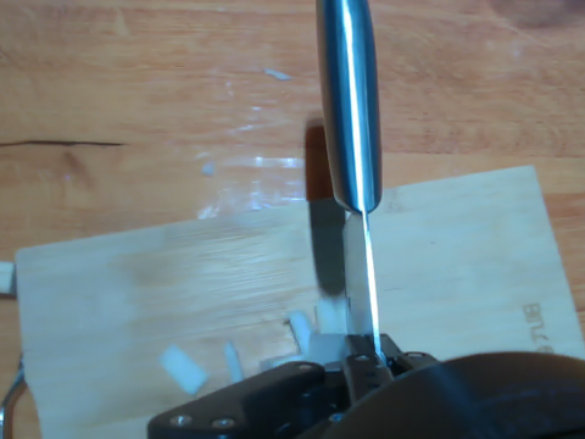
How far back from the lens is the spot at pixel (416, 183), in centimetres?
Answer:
35.3 centimetres
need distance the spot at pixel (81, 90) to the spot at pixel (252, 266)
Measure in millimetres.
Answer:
177 millimetres
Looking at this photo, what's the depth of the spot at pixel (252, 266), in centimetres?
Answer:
33.9 centimetres
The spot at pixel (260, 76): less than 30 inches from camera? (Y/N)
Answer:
Y
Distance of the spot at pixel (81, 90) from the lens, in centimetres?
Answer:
38.2 centimetres
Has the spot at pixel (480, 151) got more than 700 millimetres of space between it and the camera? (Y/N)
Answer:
N
